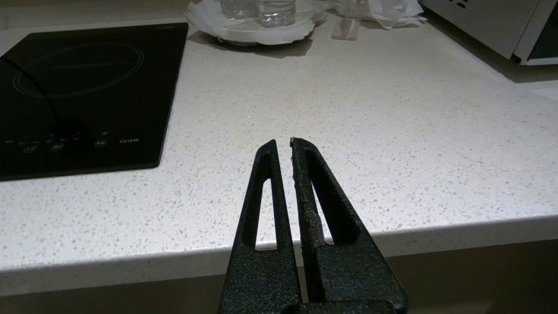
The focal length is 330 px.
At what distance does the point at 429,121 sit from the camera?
0.393m

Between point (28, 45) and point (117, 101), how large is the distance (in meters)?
0.308

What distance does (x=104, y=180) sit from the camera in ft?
1.028

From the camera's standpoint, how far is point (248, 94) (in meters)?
0.437

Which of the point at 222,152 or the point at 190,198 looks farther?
the point at 222,152

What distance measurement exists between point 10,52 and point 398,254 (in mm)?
671

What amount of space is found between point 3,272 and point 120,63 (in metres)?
0.353

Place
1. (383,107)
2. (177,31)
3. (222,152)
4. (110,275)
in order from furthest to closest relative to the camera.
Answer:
(177,31)
(383,107)
(222,152)
(110,275)

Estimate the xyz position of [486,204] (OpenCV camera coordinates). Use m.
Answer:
(0.182, 0.042, 0.297)

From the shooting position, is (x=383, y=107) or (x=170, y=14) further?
(x=170, y=14)

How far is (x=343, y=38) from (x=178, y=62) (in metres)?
0.284

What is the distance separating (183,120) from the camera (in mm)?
392

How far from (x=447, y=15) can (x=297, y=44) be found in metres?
0.264

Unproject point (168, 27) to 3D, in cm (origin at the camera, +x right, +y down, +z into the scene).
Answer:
(-21.4, -24.7, 62.2)

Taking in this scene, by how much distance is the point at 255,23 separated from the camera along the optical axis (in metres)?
0.560

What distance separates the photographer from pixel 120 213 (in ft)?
0.930

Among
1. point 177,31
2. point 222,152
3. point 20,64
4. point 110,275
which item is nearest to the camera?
point 110,275

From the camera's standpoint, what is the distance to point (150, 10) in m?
0.666

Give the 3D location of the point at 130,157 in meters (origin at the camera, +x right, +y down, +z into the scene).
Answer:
(-0.154, 0.000, 0.333)

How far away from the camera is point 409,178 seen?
1.051ft

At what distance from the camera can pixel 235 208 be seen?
0.948 ft

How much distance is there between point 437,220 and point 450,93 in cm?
23.0

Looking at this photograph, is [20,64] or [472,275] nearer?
[472,275]
